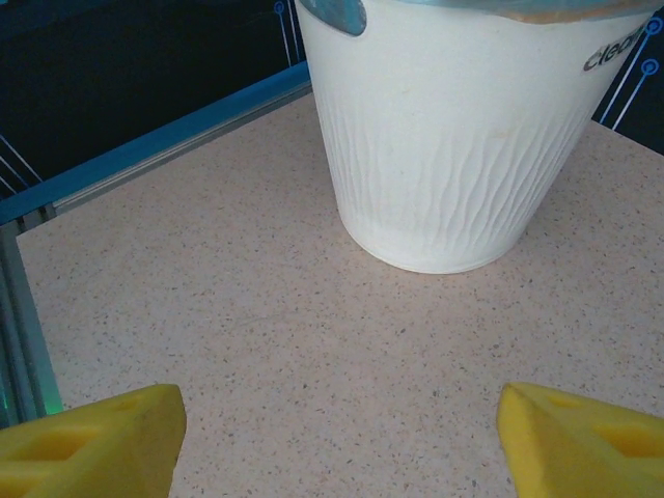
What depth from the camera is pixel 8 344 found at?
1.398 feet

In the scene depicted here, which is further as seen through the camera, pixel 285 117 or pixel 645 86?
pixel 285 117

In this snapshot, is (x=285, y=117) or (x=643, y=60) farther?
(x=285, y=117)

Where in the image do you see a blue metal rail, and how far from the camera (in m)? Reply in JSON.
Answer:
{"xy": [154, 142], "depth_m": 0.616}

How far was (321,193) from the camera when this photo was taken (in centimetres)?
50.4

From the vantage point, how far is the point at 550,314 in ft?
1.261

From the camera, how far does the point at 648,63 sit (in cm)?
46.1

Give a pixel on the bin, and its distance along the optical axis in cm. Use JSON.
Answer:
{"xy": [446, 135], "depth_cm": 27.5}

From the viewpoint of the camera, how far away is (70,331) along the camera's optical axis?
0.418 metres

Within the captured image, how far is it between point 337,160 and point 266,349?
7.49 inches

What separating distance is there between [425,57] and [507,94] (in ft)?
0.182

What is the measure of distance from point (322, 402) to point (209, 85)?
1.706 ft

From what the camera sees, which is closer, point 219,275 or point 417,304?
point 417,304

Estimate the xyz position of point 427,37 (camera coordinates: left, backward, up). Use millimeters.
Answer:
(-52, -224, 119)

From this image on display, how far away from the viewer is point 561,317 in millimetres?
381

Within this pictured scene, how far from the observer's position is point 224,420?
1.154ft

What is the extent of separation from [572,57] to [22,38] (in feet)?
1.883

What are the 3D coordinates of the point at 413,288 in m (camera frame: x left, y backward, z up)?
(-0.082, -0.416, -0.037)

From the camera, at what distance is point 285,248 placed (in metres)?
0.457
